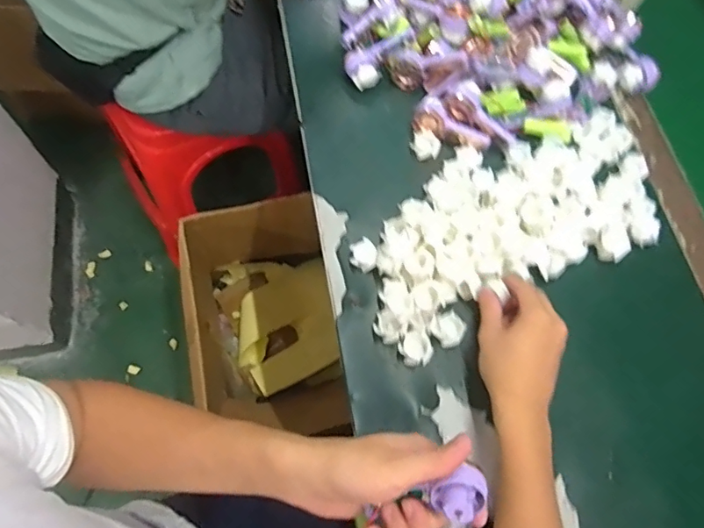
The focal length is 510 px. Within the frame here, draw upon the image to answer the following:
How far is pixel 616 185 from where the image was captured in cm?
57.9

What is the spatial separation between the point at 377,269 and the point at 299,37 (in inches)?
15.88

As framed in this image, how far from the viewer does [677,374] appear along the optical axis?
0.488m

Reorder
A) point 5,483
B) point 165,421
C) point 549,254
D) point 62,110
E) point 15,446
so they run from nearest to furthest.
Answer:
point 5,483 → point 15,446 → point 165,421 → point 549,254 → point 62,110

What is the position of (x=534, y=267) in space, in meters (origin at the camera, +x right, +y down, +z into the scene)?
(0.189, 0.003, 0.534)

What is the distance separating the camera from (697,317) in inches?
20.04

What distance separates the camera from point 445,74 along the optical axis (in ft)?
2.063

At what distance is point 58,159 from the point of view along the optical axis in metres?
1.418

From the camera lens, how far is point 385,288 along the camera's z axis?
525 mm

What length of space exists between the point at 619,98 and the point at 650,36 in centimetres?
45.9

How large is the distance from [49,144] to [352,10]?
1.108 metres

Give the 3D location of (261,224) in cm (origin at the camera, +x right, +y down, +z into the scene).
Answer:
(-17.9, -7.7, 101.3)

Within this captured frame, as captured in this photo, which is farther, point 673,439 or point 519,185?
point 519,185

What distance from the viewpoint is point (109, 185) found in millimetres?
1392

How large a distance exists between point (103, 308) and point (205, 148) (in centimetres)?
56.6

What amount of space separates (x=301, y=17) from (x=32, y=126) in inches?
40.65

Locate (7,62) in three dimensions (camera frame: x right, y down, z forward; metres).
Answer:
(-0.857, -0.501, 1.277)

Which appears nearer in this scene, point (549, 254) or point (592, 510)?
point (592, 510)

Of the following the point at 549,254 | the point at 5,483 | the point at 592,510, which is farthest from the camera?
the point at 549,254

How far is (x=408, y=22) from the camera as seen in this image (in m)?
0.644

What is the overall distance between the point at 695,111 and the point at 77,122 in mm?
1455

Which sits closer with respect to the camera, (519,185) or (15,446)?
(15,446)

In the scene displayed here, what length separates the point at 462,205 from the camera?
0.552m
